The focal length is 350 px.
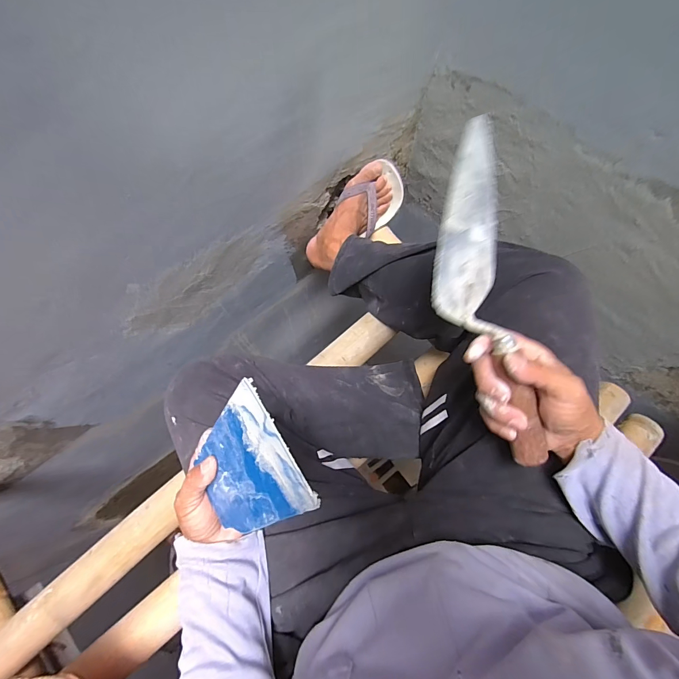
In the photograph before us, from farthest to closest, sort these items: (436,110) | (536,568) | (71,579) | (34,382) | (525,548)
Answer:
(436,110)
(34,382)
(71,579)
(525,548)
(536,568)

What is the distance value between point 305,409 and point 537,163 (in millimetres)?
530

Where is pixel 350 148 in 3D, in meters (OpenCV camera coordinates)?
(0.018, -0.325, 0.600)

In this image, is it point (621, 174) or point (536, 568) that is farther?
point (621, 174)

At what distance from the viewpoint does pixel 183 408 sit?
40.2 centimetres

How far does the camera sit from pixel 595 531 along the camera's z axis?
1.171ft

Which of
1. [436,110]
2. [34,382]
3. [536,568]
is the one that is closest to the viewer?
[536,568]

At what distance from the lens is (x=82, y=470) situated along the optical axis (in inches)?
37.92

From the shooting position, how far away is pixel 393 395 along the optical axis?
558 millimetres

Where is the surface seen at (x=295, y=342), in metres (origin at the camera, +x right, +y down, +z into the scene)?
(-0.153, 0.011, 1.228)

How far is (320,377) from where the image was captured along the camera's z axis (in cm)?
49.2

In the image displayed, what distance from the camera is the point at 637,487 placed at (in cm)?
30.7

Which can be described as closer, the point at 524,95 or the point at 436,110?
the point at 524,95

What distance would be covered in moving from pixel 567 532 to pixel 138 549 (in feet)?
1.78

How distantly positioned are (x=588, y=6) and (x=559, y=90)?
0.274 feet

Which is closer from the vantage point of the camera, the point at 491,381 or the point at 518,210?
the point at 491,381

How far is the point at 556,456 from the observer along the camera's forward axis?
0.35 meters

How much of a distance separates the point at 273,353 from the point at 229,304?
0.43m

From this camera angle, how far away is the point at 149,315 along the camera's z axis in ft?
1.94

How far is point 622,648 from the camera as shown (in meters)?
0.21

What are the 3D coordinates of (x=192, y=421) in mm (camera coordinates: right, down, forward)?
(-166, 92, 398)

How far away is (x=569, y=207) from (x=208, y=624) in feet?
2.43

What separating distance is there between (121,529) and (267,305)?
524 millimetres
